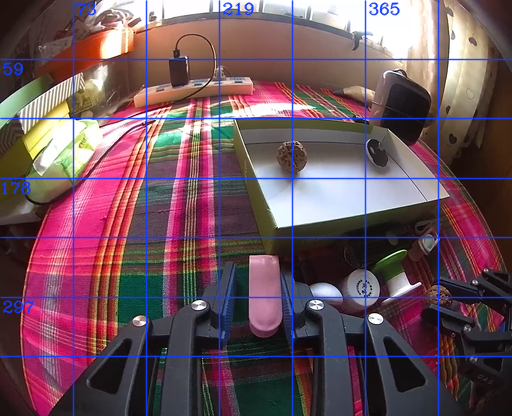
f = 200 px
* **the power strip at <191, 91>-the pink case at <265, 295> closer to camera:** the pink case
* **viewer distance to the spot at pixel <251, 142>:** 21.8 centimeters
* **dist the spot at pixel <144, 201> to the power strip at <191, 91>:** 28.8 centimeters
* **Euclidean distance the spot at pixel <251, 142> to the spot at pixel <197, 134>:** 7.3 centimeters
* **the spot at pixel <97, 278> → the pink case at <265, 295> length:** 12.9 centimeters
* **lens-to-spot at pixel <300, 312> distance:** 7.6 centimeters
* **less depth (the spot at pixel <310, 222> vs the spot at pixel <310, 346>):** the spot at pixel <310, 346>
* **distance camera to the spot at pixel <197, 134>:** 23.0 centimeters
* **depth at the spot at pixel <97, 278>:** 11.2 centimeters
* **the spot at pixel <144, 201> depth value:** 16.0 centimeters
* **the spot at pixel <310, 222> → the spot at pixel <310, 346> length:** 6.7 centimeters
